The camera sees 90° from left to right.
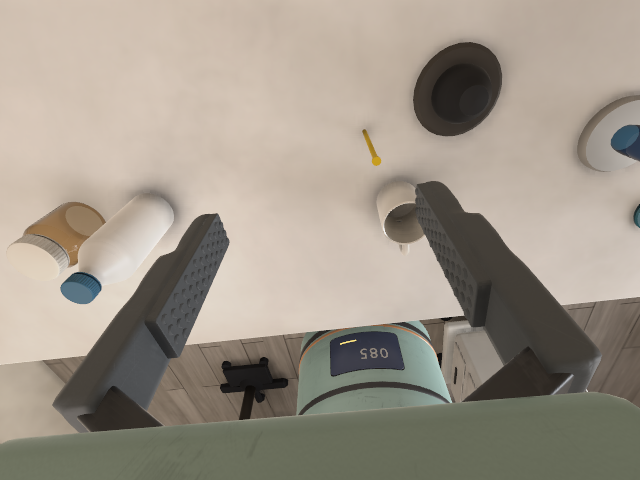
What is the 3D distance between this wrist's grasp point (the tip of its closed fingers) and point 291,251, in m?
0.418

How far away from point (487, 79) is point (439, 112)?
59 millimetres

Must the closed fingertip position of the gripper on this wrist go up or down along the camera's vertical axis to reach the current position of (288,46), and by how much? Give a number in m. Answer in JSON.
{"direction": "up", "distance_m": 0.221}

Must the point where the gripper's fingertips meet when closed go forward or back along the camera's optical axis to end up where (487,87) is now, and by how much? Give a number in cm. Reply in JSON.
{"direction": "forward", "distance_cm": 22.8}

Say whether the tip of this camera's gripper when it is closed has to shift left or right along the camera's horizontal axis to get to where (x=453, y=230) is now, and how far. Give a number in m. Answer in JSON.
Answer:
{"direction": "right", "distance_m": 0.041}

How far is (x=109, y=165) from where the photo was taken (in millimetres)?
467

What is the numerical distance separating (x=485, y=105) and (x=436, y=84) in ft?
0.212

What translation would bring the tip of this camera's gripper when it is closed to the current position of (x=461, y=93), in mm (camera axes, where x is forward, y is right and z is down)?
(225, 160, -154)

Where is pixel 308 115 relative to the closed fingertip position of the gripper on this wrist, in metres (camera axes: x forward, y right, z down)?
(0.293, -0.014, -0.155)

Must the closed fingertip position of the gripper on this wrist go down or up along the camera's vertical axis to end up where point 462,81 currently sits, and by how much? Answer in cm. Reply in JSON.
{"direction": "up", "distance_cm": 16.8}

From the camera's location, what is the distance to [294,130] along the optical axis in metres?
0.438

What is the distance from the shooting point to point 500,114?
0.425 meters

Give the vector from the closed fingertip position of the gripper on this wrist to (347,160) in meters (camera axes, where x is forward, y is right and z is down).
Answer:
(0.326, 0.041, -0.104)

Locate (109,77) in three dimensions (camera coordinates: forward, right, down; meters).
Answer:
(0.404, -0.265, -0.205)

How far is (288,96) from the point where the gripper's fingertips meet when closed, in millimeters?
333

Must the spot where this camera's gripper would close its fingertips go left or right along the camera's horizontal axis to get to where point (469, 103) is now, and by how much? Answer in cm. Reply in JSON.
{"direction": "right", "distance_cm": 17.0}

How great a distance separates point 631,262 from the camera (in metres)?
0.556

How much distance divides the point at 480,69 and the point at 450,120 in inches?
2.38

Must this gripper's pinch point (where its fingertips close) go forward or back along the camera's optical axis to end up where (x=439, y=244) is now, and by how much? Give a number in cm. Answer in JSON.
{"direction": "back", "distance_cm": 3.1}

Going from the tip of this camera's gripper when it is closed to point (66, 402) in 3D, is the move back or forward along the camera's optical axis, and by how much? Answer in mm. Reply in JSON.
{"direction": "back", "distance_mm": 68}
